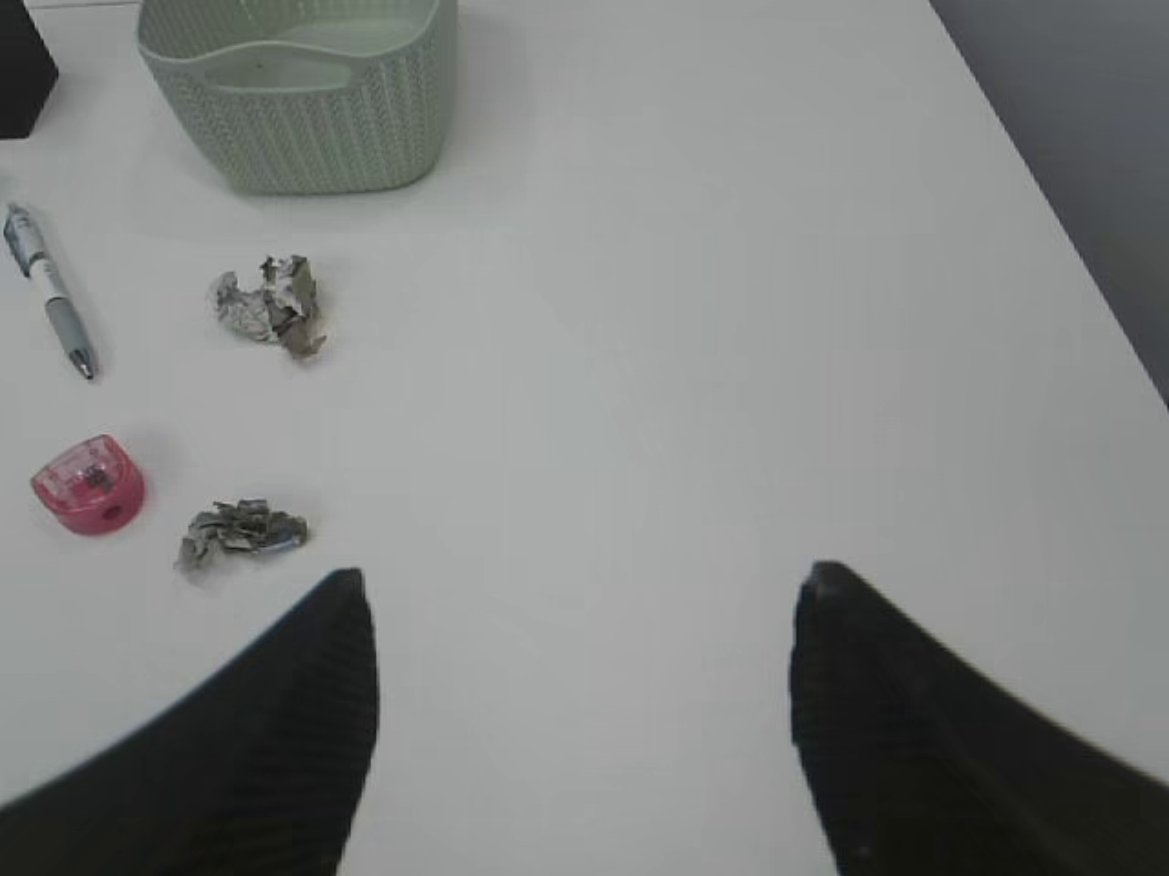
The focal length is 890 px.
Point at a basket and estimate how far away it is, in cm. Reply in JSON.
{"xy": [302, 93], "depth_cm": 43.9}
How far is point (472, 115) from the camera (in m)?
0.554
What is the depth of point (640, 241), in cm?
48.5
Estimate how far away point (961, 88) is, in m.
0.564
